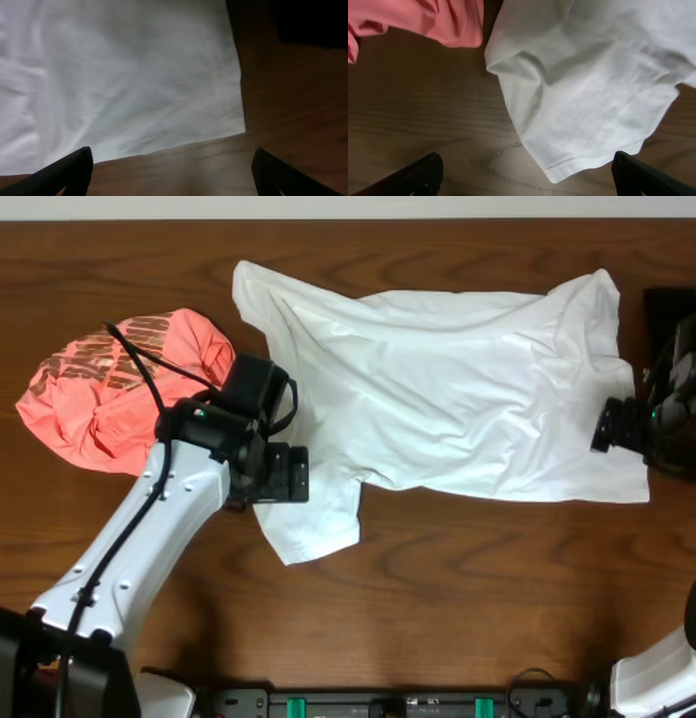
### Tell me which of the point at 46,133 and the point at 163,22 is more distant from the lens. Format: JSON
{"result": "point at 46,133"}

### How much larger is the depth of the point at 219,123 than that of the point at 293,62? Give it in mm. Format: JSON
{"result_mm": 26}

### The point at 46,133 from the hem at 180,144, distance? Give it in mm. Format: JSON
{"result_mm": 138}

